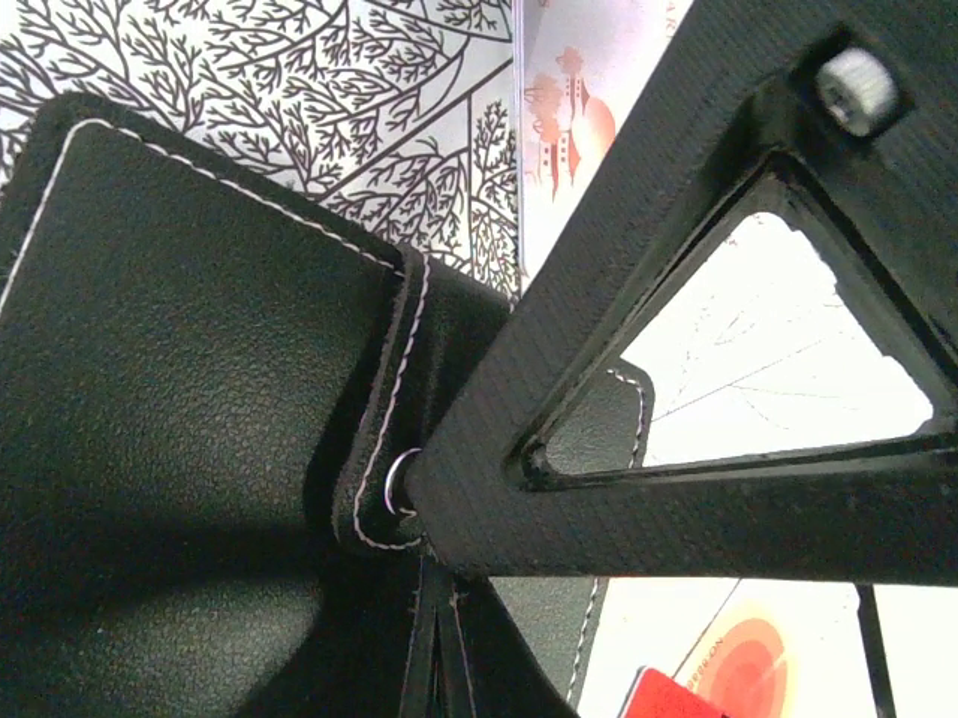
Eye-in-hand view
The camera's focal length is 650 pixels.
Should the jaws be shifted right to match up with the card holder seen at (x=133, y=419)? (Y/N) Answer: N.
